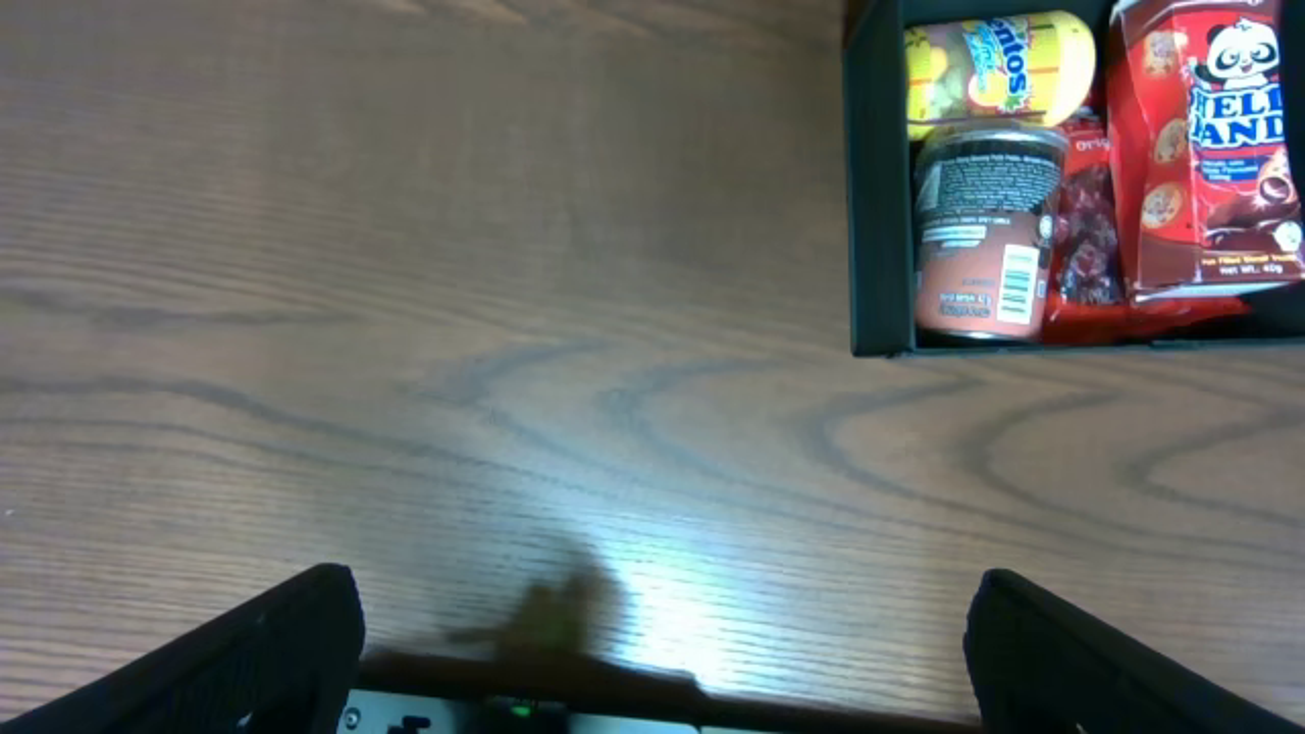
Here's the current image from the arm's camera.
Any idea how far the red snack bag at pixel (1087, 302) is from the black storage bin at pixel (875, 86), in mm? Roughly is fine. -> 157 mm.
